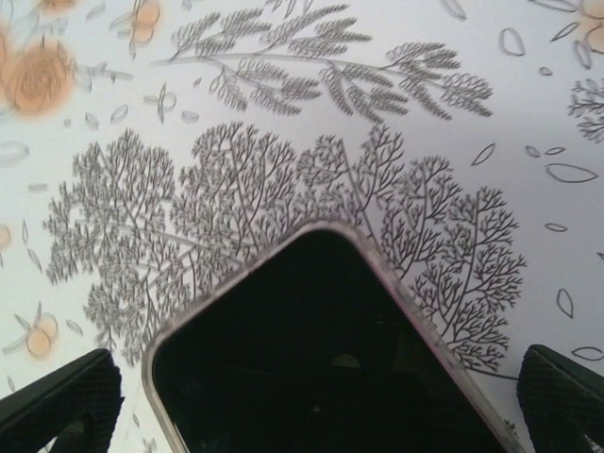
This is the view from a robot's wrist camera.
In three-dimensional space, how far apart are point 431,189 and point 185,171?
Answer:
Roughly 8 cm
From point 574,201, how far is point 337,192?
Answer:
Roughly 6 cm
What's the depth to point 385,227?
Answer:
Roughly 11 cm
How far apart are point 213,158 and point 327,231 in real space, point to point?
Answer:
Roughly 5 cm
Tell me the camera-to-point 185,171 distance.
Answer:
Roughly 13 cm
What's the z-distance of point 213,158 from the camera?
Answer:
Roughly 13 cm
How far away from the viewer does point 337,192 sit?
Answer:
Roughly 12 cm
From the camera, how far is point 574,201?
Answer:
Roughly 10 cm
